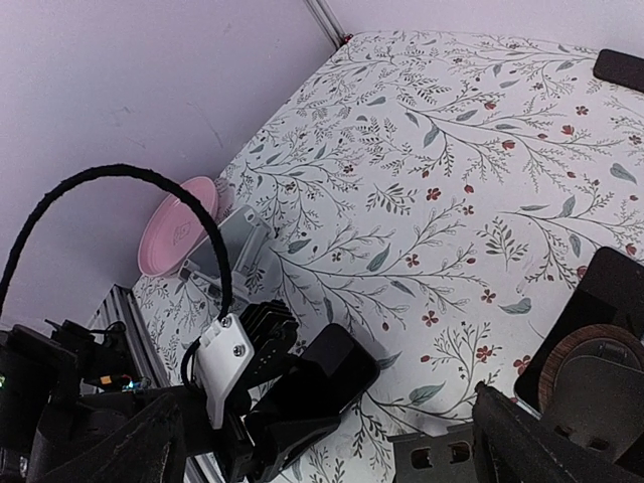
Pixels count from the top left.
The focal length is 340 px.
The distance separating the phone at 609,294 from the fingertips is 0.246 meters.
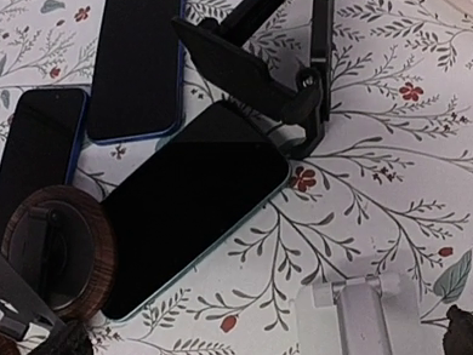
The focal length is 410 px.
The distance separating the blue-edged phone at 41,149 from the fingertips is 0.242 meters.
